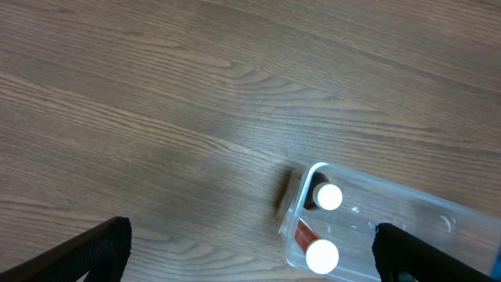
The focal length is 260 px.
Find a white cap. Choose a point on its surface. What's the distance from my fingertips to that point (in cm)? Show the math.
Where the fingertips would meet: pixel (249, 231), depth: about 9.5 cm
White cap: pixel (322, 254), depth: about 26.3 cm
Forward = object depth - fingertip depth = 26.3 - 9.5 = 16.8 cm
Right of the fingertips: about 7.5 cm
Down from the fingertips: about 8.3 cm
Straight-line distance = sqrt(forward^2 + right^2 + down^2) = sqrt(16.8^2 + 7.5^2 + 8.3^2) = 20.2 cm
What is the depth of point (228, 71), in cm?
40.5
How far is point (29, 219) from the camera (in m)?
0.359
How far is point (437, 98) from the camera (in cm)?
44.2
